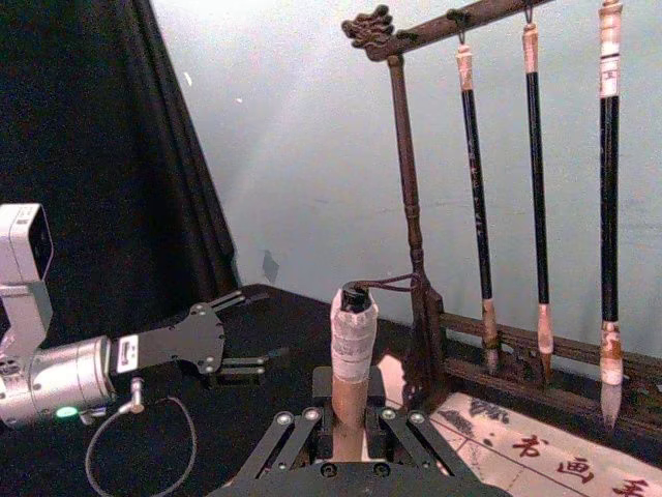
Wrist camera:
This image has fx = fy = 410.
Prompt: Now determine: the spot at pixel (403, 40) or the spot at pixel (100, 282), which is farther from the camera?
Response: spot at pixel (100, 282)

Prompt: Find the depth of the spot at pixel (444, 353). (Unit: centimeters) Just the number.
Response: 37.9

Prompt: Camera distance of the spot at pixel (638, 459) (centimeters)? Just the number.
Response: 30.6

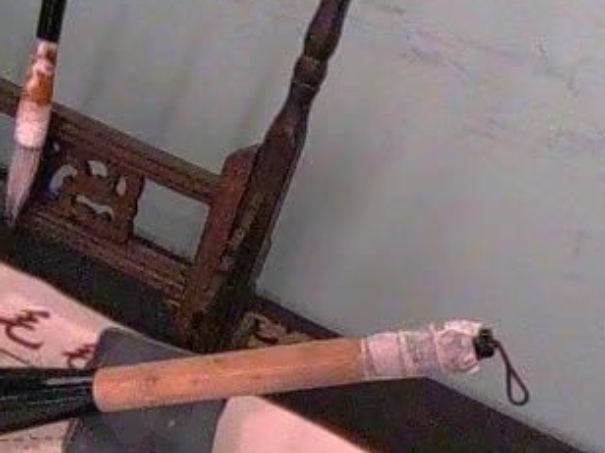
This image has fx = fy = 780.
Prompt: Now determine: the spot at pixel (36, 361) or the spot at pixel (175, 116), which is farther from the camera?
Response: spot at pixel (175, 116)

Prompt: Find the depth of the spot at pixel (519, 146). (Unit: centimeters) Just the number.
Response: 38.8

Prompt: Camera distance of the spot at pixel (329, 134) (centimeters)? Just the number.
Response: 42.3

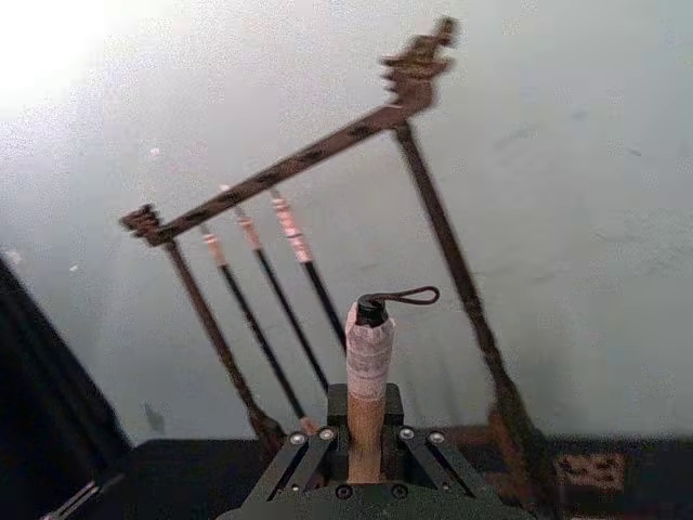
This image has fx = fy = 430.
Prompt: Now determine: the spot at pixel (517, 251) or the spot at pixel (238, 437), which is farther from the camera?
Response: spot at pixel (238, 437)

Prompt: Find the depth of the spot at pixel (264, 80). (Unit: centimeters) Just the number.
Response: 41.7

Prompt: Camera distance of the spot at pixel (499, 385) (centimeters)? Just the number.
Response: 29.0

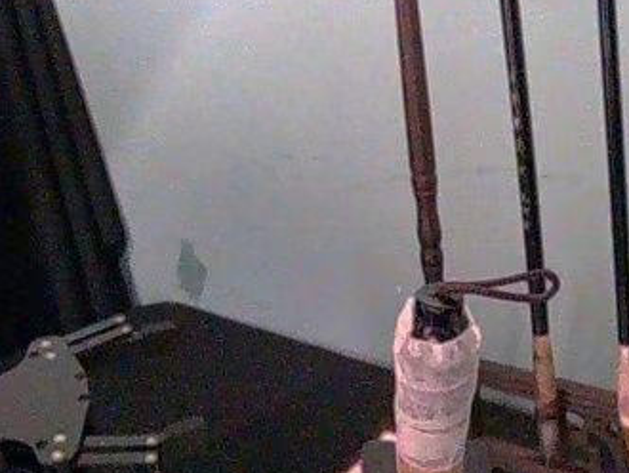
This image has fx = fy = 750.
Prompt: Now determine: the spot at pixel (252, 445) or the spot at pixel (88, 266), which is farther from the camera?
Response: spot at pixel (88, 266)

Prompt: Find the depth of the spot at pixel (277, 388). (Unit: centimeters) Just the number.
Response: 65.1

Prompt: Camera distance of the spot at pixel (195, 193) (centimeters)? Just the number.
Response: 81.7

